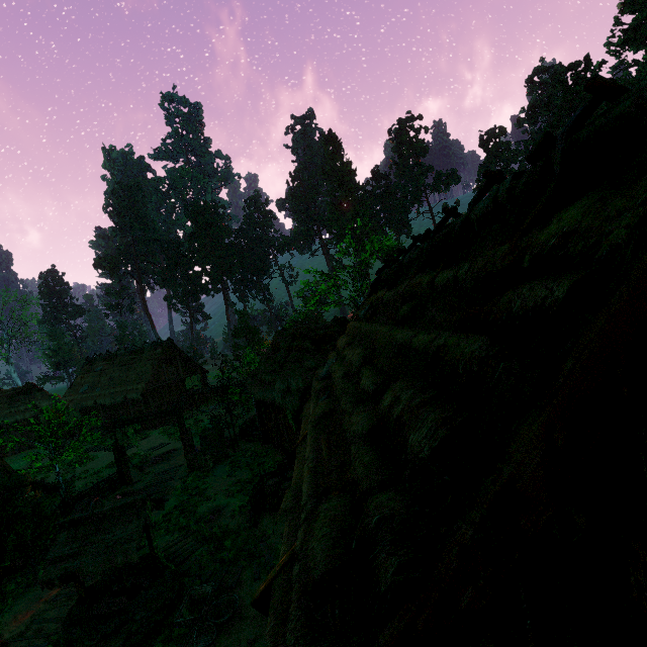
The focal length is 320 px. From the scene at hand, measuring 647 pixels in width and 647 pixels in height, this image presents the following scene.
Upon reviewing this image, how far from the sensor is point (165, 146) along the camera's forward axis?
72.1 m

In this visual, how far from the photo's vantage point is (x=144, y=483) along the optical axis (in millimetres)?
17375

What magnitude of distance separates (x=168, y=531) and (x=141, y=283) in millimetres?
57446

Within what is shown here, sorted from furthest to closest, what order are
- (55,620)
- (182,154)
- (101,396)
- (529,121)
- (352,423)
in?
(182,154) → (529,121) → (101,396) → (55,620) → (352,423)

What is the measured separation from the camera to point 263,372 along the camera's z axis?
18062 millimetres

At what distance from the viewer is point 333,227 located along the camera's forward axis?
60906mm

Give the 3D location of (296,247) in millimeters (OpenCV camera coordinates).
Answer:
(-5062, -14422, 61125)

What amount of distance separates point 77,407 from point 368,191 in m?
52.8

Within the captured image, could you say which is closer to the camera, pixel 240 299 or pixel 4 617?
pixel 4 617

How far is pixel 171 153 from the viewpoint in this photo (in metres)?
76.6

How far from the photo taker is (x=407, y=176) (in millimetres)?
53844

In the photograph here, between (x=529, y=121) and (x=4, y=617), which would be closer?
(x=4, y=617)

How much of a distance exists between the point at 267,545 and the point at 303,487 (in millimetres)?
6965

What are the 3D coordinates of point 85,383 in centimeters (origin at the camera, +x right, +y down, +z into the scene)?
(-2521, 637, 3425)

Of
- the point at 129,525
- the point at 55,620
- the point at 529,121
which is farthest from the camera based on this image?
the point at 529,121

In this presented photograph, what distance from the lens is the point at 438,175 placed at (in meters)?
50.7

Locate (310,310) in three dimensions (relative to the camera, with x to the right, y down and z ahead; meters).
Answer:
(-1.86, -1.86, 47.50)

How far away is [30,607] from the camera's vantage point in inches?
382

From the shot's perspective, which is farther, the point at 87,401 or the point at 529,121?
the point at 529,121

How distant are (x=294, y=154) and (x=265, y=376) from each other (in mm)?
62457

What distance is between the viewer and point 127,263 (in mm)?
56906

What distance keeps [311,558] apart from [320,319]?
4609 cm

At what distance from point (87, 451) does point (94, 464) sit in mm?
5264
